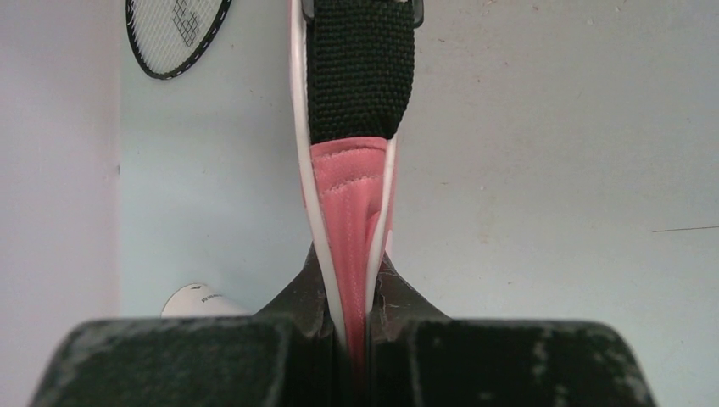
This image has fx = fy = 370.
<question>Give the 3D distance separating the spot at pixel (106, 151) and the spot at pixel (682, 240). Reply in plain English.</question>
<answer>A straight line from the spot at pixel (106, 151) to the spot at pixel (682, 240) would be 66.2 centimetres long.</answer>
<question>Give the 3D distance separating the spot at pixel (151, 37) and the spot at pixel (246, 374). Reply in plain English.</question>
<answer>A straight line from the spot at pixel (151, 37) to the spot at pixel (246, 374) would be 54.9 centimetres long.</answer>
<question>Give the 3D distance separating the spot at pixel (359, 136) and the spot at pixel (319, 199). Reply in plain English.</question>
<answer>A straight line from the spot at pixel (359, 136) to the spot at pixel (319, 199) would be 1.6 centimetres long.</answer>
<question>The spot at pixel (492, 173) is further than the spot at pixel (359, 136) by how much? Reply in plain English.</question>
<answer>With the spot at pixel (359, 136) set to zero depth, the spot at pixel (492, 173) sits at 17.4 centimetres.</answer>
<question>Relative to the camera, is the spot at pixel (319, 199) nearer than the spot at pixel (106, 151)? (Y/N)</question>
<answer>Y</answer>
<question>What's the depth of the spot at pixel (246, 374) in this frame? Reply in plain English.</question>
<answer>From where the picture was taken, the spot at pixel (246, 374) is about 3.1 centimetres away.</answer>
